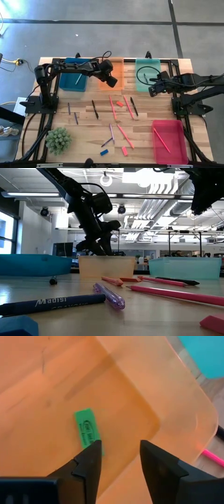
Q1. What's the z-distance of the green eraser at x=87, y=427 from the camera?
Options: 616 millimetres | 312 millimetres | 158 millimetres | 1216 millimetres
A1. 158 millimetres

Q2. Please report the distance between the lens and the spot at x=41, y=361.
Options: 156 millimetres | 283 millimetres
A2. 156 millimetres

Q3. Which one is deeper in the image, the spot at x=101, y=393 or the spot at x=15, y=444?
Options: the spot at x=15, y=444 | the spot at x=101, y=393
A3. the spot at x=101, y=393

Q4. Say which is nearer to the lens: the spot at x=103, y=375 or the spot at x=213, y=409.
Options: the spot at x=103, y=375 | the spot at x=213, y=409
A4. the spot at x=213, y=409

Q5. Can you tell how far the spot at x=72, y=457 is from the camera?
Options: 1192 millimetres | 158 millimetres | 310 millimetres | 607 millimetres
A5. 158 millimetres

